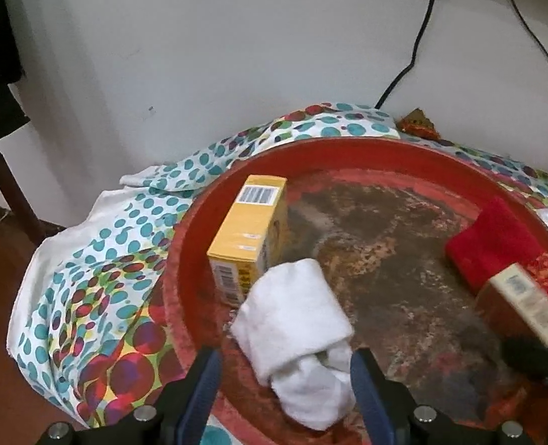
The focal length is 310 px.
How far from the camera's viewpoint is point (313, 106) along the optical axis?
1.363 ft

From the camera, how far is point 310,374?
0.419ft

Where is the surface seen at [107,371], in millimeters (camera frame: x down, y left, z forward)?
(96, 114, 169)

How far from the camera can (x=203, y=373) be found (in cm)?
9.2

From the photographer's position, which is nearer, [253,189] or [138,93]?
[253,189]

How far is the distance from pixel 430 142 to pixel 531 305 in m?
0.332

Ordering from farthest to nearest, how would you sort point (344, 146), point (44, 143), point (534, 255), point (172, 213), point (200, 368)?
point (44, 143) → point (172, 213) → point (344, 146) → point (534, 255) → point (200, 368)

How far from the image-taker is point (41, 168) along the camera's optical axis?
91.5 centimetres

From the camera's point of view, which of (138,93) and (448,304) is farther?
(138,93)

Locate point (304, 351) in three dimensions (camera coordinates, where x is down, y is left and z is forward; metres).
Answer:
(0.058, -0.014, 0.131)

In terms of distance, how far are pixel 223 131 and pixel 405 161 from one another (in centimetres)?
36.4

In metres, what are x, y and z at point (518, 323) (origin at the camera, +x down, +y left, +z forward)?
(0.046, -0.127, 0.116)

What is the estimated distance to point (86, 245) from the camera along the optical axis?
47.4 centimetres

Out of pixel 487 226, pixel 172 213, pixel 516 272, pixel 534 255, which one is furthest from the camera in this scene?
pixel 172 213

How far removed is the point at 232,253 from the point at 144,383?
0.100 meters

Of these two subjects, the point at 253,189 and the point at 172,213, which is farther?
the point at 172,213

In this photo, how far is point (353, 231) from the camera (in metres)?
0.258

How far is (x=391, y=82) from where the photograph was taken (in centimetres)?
40.0

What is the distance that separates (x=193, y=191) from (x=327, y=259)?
37.8 cm

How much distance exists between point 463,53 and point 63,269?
2.238 ft

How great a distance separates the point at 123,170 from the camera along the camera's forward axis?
0.751 m

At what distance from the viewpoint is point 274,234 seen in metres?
0.208

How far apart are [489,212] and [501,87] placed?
0.274 meters
